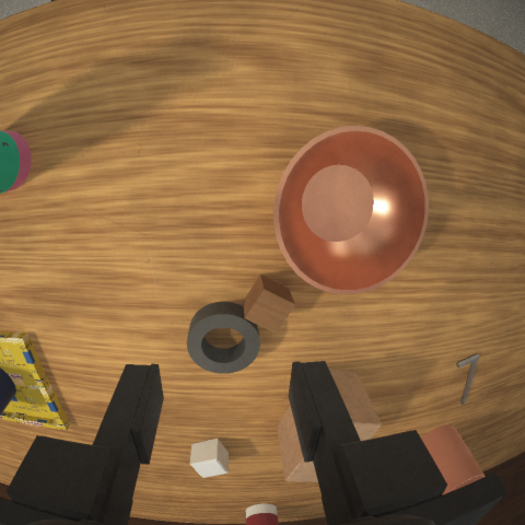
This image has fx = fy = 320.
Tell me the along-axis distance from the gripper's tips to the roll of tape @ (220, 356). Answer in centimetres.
12.8 centimetres

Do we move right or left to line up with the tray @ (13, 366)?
left

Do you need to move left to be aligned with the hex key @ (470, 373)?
no

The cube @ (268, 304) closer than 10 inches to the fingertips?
yes

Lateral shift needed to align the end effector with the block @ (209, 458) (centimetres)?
left: 1.2 centimetres

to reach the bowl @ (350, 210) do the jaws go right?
yes

